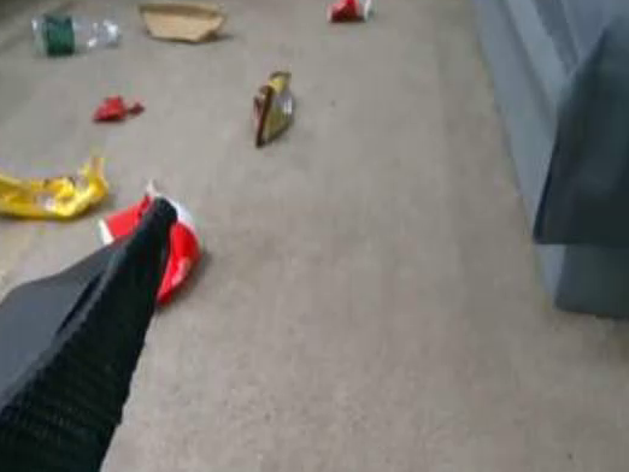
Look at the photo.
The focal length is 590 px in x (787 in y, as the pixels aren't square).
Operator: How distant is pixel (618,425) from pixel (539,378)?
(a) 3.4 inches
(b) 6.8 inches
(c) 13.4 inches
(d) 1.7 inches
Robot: a
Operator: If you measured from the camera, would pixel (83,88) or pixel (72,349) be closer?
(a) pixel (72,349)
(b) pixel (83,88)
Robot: a
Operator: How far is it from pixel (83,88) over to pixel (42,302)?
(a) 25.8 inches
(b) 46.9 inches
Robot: b
